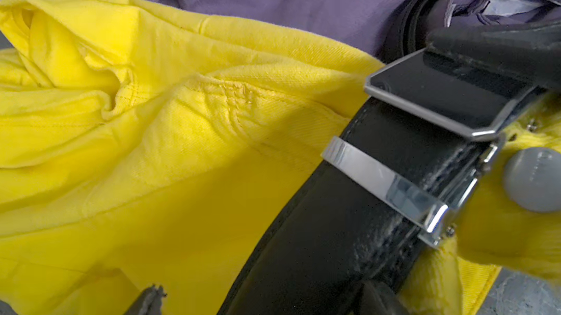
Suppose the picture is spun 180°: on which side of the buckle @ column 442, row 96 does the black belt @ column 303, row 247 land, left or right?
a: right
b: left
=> a
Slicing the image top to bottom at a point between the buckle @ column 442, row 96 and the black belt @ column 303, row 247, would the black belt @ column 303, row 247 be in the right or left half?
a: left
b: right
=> a
